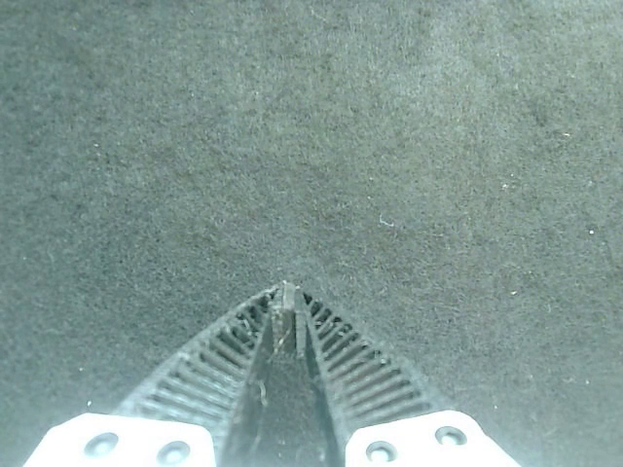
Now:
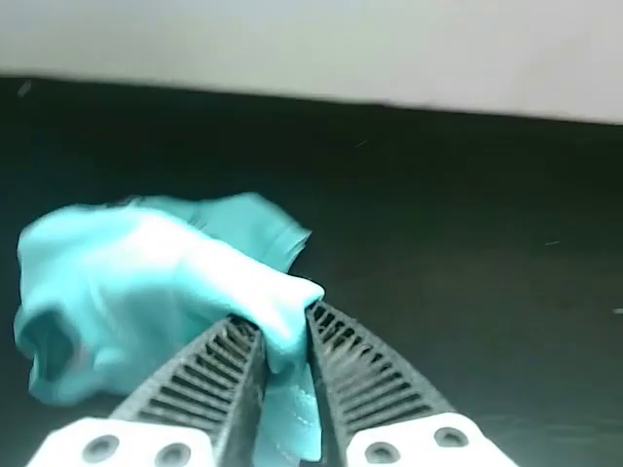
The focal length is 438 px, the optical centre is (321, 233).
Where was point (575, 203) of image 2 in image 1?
out of view
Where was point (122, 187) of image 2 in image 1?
out of view
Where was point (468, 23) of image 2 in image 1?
out of view
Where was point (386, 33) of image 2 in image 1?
out of view
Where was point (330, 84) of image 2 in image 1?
out of view
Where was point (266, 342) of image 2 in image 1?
moved
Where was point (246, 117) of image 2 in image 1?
out of view
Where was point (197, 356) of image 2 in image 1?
on the gripper
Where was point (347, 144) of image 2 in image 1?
out of view
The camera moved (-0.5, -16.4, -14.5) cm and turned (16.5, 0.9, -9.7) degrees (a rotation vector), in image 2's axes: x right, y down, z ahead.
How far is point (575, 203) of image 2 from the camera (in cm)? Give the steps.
Match in image 1: out of view, so can't triangulate
Estimated depth: about 38.9 cm
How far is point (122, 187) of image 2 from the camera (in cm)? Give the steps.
Match in image 1: out of view, so can't triangulate
Estimated depth: about 38.0 cm
